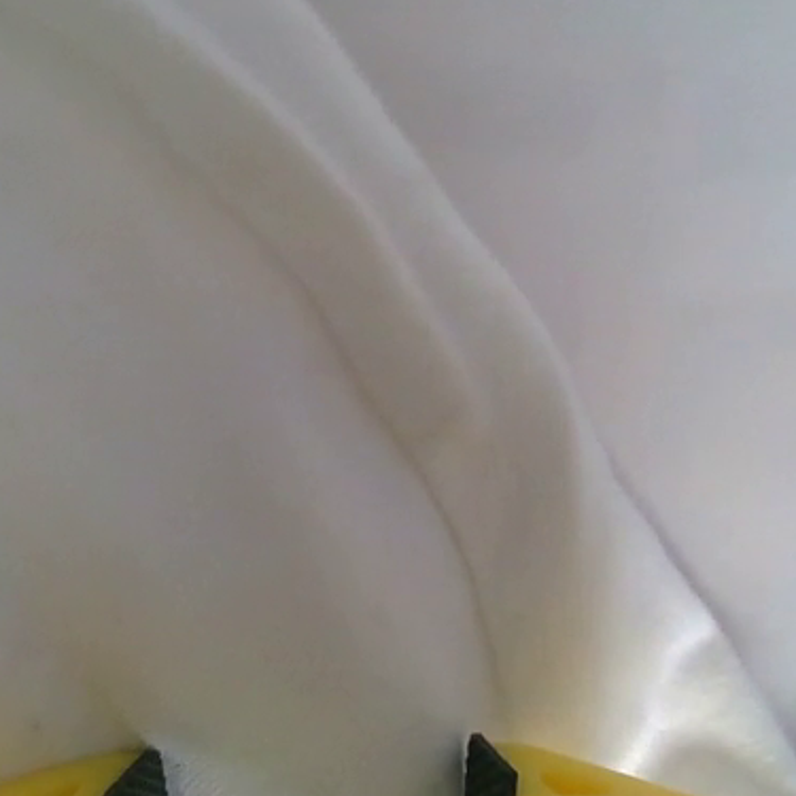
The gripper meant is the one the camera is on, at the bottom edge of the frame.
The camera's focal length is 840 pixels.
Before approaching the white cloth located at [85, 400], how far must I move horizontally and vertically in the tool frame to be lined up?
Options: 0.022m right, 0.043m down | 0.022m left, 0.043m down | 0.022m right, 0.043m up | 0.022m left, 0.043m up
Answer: 0.022m left, 0.043m up
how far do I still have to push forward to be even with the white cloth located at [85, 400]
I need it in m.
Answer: 0.007m.
